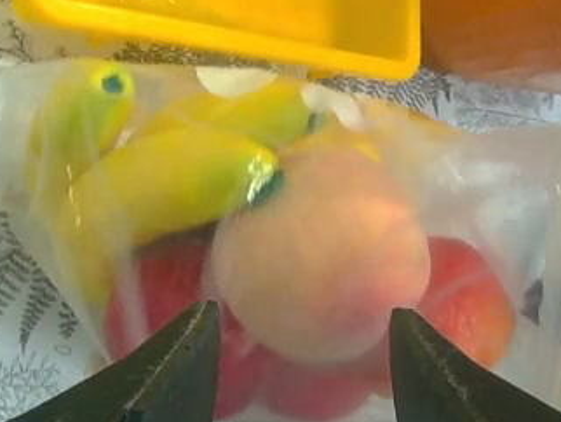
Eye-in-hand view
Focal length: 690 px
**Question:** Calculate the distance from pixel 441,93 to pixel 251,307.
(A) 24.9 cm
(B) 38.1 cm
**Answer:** (B) 38.1 cm

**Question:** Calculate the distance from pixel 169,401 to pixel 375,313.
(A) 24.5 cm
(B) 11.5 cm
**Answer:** (B) 11.5 cm

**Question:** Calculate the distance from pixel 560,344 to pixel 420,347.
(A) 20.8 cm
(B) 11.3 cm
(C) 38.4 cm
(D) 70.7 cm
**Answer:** (B) 11.3 cm

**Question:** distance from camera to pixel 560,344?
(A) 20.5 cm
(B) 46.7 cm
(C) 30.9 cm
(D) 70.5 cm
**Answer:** (A) 20.5 cm

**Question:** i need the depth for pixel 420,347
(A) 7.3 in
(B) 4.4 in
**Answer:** (B) 4.4 in

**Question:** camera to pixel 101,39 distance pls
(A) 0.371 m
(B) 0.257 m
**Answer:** (A) 0.371 m

